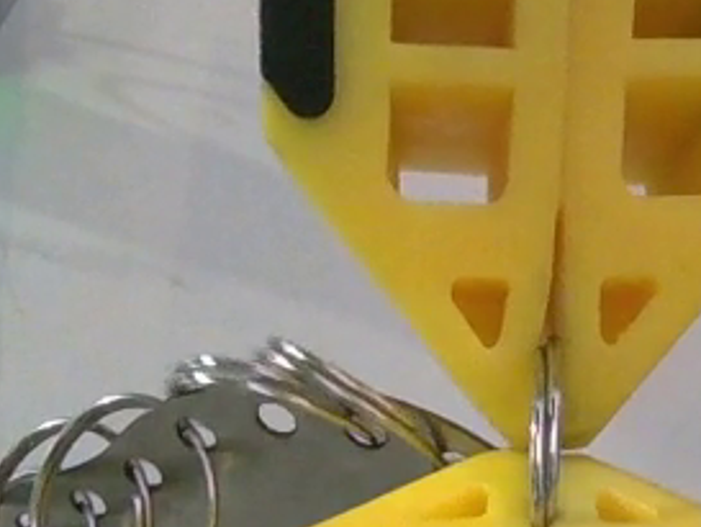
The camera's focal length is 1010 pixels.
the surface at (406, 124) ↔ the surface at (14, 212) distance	12 inches
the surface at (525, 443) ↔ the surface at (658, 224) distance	1 inch
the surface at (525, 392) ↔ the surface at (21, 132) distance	14 inches
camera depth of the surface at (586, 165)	3 inches
